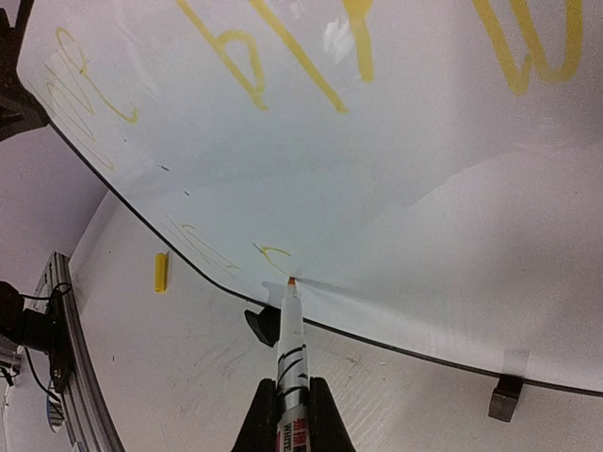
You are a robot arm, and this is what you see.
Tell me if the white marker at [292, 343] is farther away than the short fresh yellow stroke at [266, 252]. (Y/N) N
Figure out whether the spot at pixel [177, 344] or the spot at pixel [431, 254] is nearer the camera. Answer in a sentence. Looking at the spot at pixel [431, 254] and the spot at pixel [177, 344], what sits nearer the lens is the spot at pixel [431, 254].
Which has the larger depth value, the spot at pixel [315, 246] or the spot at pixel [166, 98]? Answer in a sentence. Measured from the camera, the farther of the spot at pixel [315, 246] and the spot at pixel [166, 98] is the spot at pixel [315, 246].
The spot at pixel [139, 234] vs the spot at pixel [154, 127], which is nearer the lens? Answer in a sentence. Weighing the spot at pixel [139, 234] against the spot at pixel [154, 127] for camera distance, the nearer is the spot at pixel [154, 127].
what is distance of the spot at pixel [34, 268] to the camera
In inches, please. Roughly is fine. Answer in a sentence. In camera coordinates, the spot at pixel [34, 268] has a depth of 21 in.
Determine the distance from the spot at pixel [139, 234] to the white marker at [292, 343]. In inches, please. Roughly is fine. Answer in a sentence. The spot at pixel [139, 234] and the white marker at [292, 343] sit about 14 in from each other.
